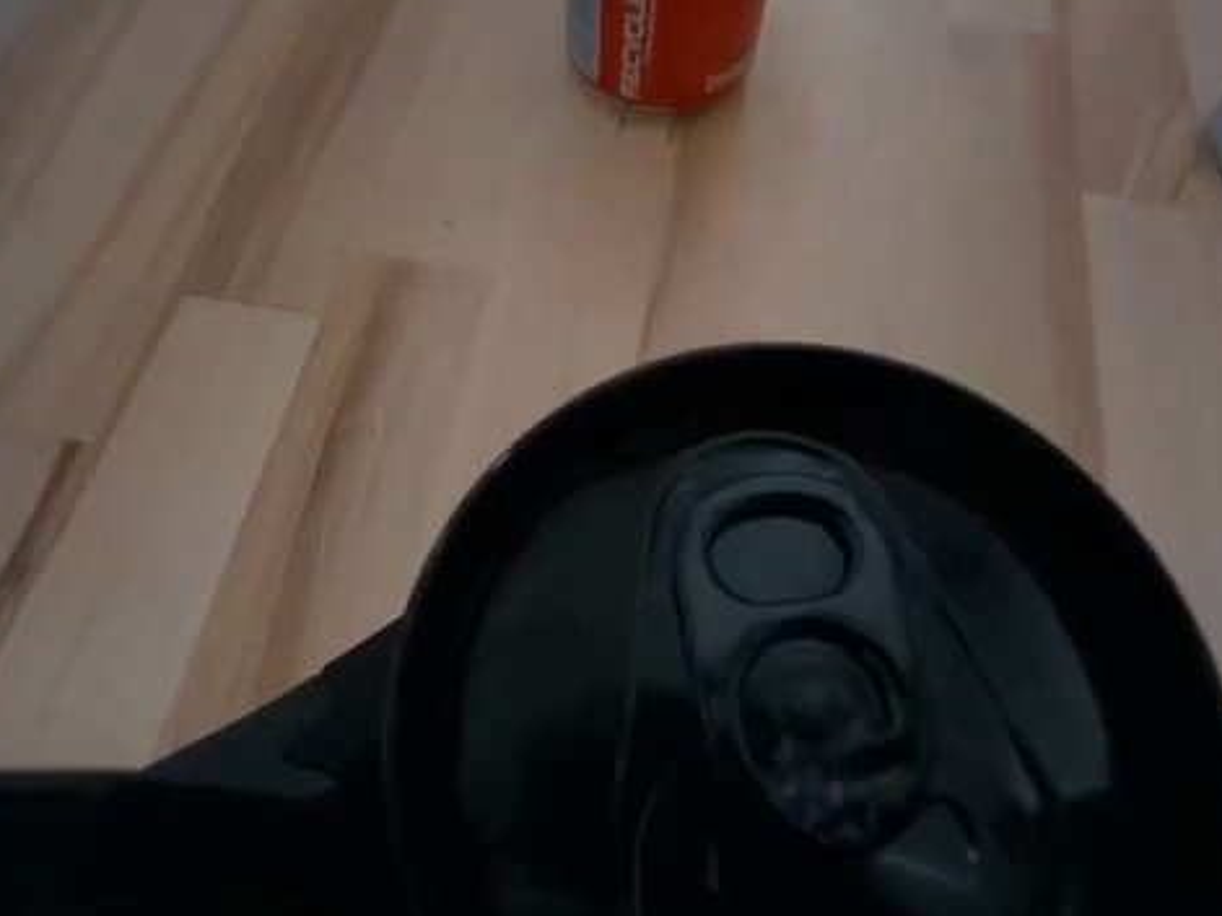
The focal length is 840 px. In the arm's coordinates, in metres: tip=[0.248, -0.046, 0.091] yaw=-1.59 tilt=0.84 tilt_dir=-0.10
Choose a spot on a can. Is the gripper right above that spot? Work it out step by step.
Can: at (805, 639)
Going straight down, the gripper lands at: (718, 614)
Error right in the picture ≈ 0.001 m
Error up in the picture ≈ -0.014 m
Picture right, in the arm's axes = (cos(yaw), sin(yaw)) = (cos(-1.59), sin(-1.59)) = (-0.019, -1.000)
Picture up, in the arm's axes = (-sin(yaw), cos(yaw)) = (1.000, -0.019)
Move = error right × picture right + error up × picture up = 0.001 × (-0.019, -1.000) + (-0.014) × (1.000, -0.019) = (-0.014, -0.001) m
Goal = tip + move = (0.248, -0.046) + (-0.014, -0.001) = (0.234, -0.047) m
Length of the move = √((-0.014)² + (-0.001)²) = 0.014 m
Lined up (within 0.02 m)? 0.014 < 0.02, so yes
